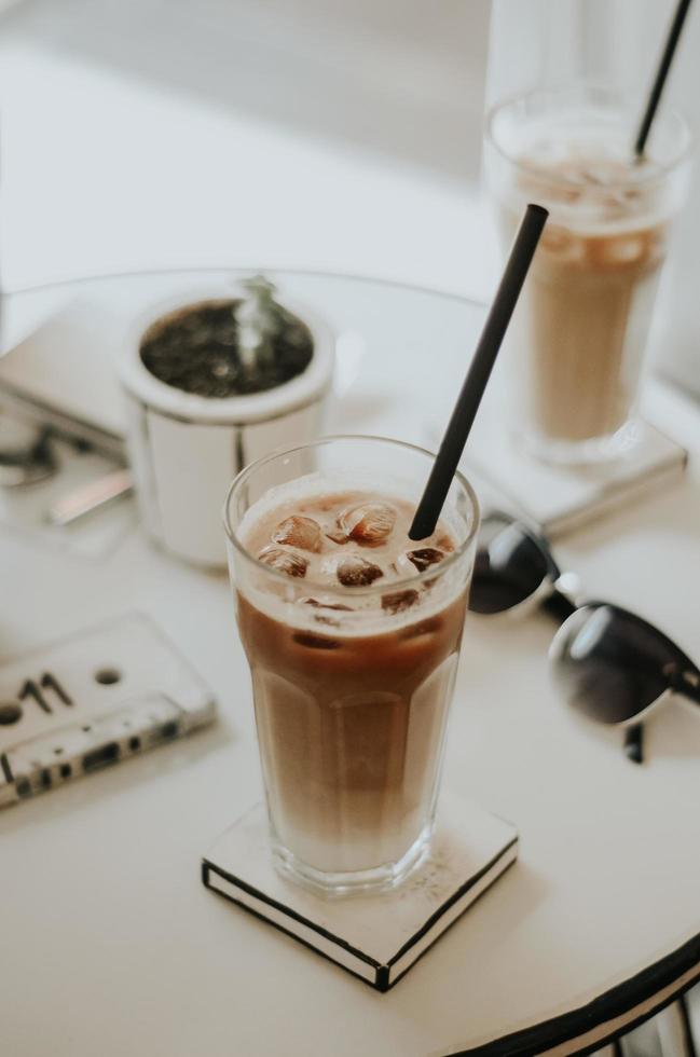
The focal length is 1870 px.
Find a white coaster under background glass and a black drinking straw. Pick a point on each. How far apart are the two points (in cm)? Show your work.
White coaster under background glass: at (374, 916), depth ~ 63.8 cm
Black drinking straw: at (477, 373), depth ~ 58.4 cm
Offset across the image ~ 18.3 cm
Depth offset = 63.8 - 58.4 = 5.4 cm
Total distance = sqrt(offset across the image**2 + depth offset**2) = sqrt(18.3**2 + 5.4**2) = 19.1 cm
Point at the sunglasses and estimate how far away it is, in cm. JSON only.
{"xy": [586, 634], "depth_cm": 74.4}
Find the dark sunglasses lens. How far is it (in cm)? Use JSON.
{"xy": [611, 662], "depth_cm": 73.4}
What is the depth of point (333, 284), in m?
0.954
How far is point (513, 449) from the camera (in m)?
0.862
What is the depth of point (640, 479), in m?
0.833
